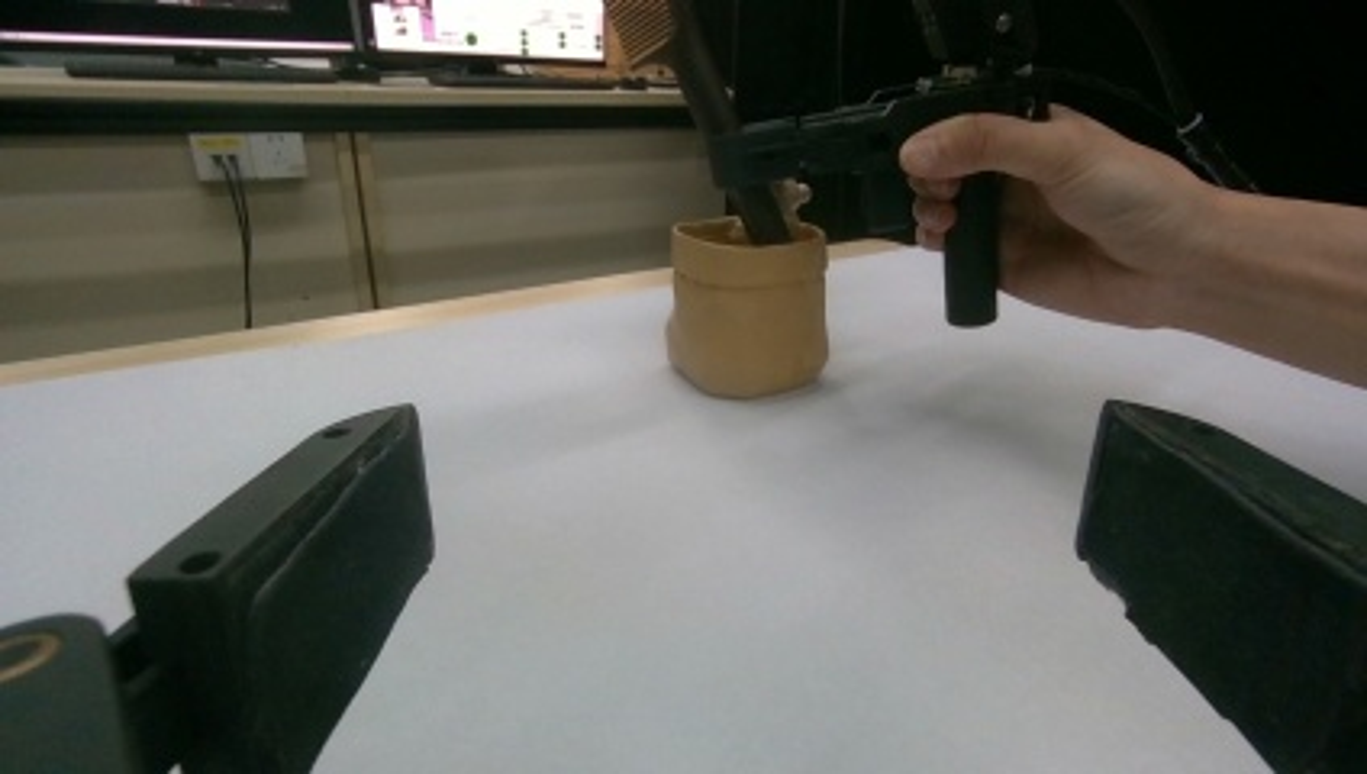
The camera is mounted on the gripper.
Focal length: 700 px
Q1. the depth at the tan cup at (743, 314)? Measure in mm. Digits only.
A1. 328

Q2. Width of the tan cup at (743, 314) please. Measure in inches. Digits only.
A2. 2.9

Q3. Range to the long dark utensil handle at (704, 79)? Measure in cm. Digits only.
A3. 30.6

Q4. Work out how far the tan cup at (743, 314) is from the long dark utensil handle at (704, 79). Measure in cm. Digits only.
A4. 10.5

